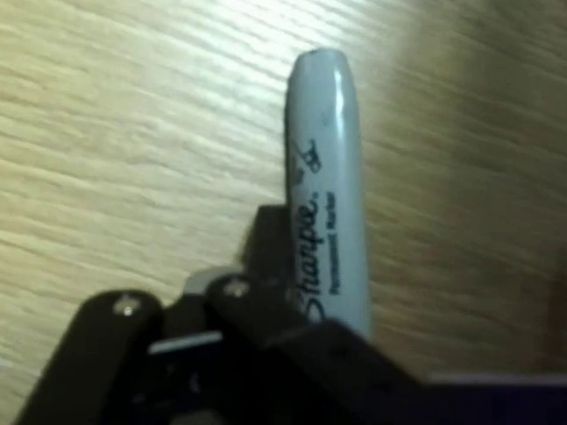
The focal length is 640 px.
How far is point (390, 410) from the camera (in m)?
0.08
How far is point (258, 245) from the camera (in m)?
0.14
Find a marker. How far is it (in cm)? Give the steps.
Location: (322, 113)
Opposite edges: (289, 196), (362, 192)
Size in the image = √((362 − 289)² + (196 − 192)²) = 73 px
Actual size ≈ 1.9 cm
Distance from the camera = focal length × actual size / size in the image = 640 × 1.9 / 73 = 16.7 cm
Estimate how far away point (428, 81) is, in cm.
18.6
